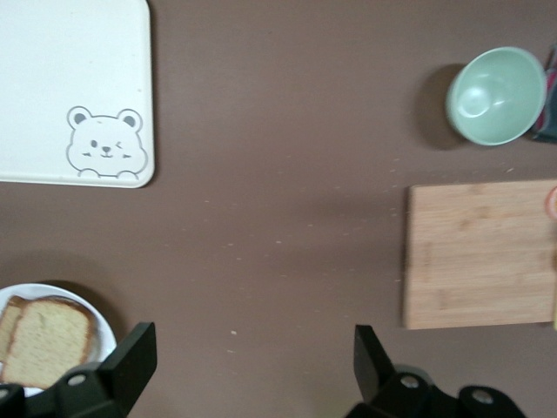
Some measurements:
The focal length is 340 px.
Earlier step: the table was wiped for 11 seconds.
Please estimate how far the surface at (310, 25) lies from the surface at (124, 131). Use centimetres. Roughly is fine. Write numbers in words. Thirty centimetres
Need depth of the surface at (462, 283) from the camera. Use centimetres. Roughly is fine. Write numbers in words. Fifty-three centimetres
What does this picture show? A brown tabletop seen from above holds a white board with a bear drawing, a pale green bowl, a light brown board and sliced bread on a white dish, with black gripper parts at the bottom edge.
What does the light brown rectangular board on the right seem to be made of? Wood or bamboo
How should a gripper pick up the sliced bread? Hold it gently by the crust edges so the soft middle isn't squashed.
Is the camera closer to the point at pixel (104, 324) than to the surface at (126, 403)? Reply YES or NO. NO
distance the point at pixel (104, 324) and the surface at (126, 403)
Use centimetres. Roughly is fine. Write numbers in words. Forty-six centimetres
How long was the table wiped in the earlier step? The table was wiped for 11 seconds.
